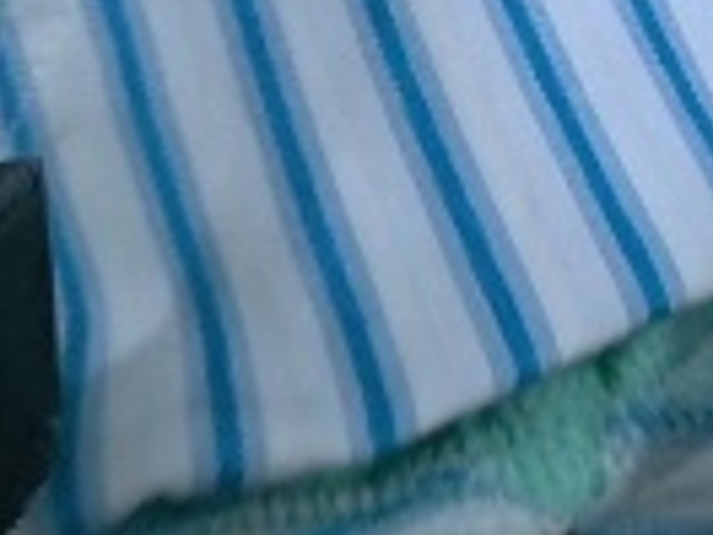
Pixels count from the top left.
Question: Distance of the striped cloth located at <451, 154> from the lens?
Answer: 11.1 centimeters

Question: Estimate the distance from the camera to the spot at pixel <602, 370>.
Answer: 12.6 centimeters

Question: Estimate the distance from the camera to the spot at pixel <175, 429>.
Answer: 10.5 centimeters

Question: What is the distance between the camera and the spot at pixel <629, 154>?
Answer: 11.1 centimeters

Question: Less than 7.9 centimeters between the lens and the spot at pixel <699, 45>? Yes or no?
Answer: no

